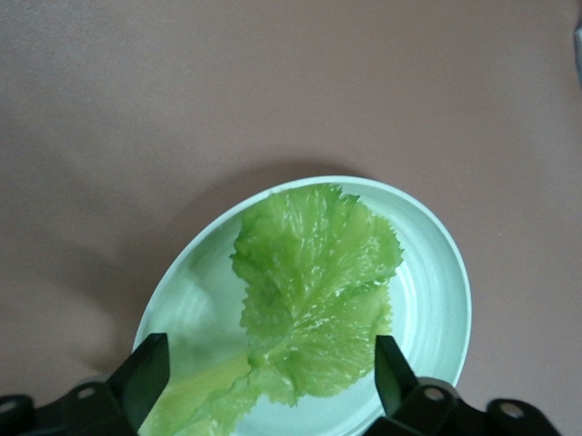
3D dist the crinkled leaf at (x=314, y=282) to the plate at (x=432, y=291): 3.5 inches
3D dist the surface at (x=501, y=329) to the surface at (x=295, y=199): 8.3 inches
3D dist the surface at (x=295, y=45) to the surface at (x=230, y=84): 1.6 inches
